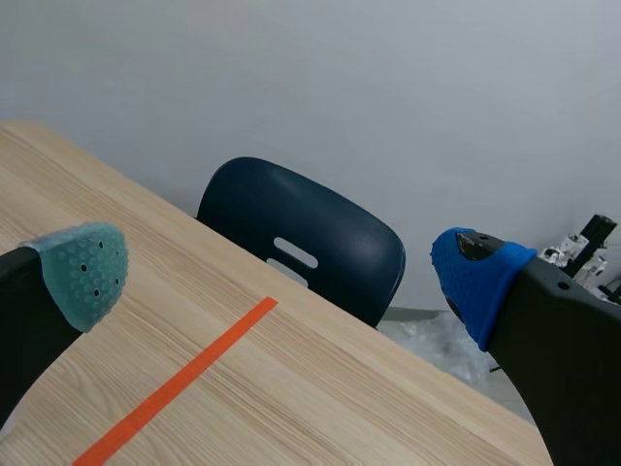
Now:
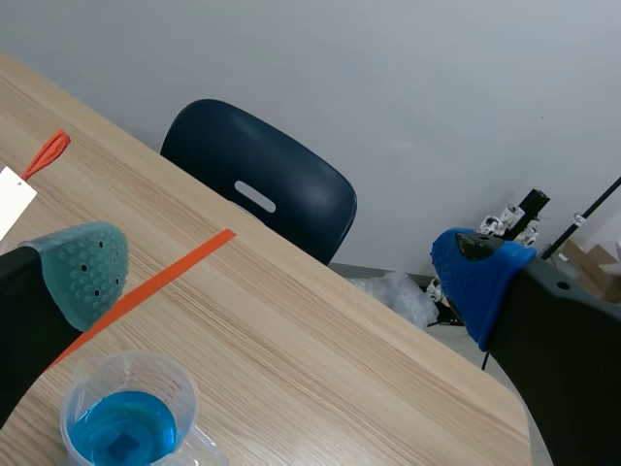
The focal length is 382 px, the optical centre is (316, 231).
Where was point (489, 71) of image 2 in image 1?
[533, 96]
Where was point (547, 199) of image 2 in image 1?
[614, 224]
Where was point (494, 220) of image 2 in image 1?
[554, 252]
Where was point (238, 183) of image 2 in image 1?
[277, 240]
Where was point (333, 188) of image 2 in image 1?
[378, 240]
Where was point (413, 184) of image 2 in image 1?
[461, 220]
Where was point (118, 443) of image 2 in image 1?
out of view
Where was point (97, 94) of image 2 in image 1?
[138, 158]
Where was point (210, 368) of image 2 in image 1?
out of view
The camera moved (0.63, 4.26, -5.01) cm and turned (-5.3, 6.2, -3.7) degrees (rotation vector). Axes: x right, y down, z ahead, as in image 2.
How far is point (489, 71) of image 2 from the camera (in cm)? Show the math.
Same point in image 1: (533, 96)
Lens distortion: small
Without the rotation = (533, 96) rotated by (5.3, -6.2, 3.7) degrees = (497, 77)
Parallax in x = 497 - 489 = 8 px, too small to triangulate
Depth ≈ 132.2 cm
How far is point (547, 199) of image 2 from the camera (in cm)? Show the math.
Same point in image 1: (614, 224)
Lens distortion: small
Without the rotation = (614, 224) rotated by (5.3, -6.2, 3.7) degrees = (554, 207)
Parallax in y = 207 - 199 = 8 px, too small to triangulate
Depth ≈ 161.3 cm
